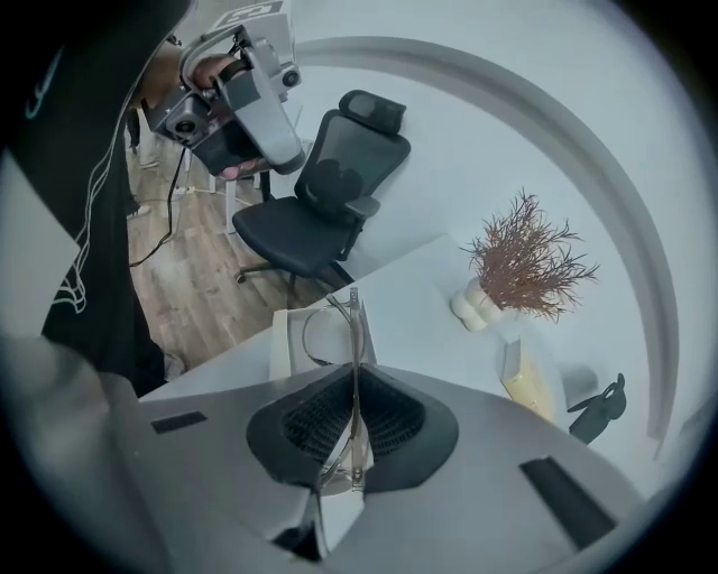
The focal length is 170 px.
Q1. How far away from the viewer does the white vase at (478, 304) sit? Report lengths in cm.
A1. The camera is 28.6 cm from the white vase at (478, 304).

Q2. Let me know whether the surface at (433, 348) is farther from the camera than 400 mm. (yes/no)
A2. No

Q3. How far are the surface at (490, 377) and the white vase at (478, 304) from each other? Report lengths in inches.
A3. Estimated: 6.0 in.

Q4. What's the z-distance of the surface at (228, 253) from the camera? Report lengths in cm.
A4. It's about 105.3 cm away.

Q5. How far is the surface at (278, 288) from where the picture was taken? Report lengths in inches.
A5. 41.6 in.

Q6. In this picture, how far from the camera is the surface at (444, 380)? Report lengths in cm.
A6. I'd say 21.7 cm.

